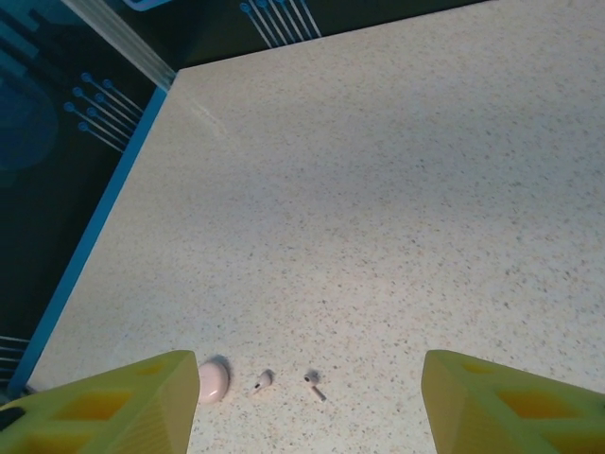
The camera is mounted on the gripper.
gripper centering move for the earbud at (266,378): 1.8 inches left, 10.4 inches down
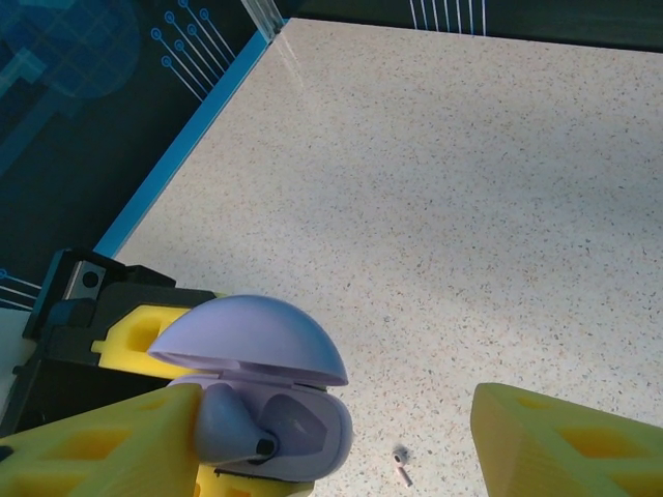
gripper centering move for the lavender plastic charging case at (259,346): 0.7 inches left, 0.7 inches up
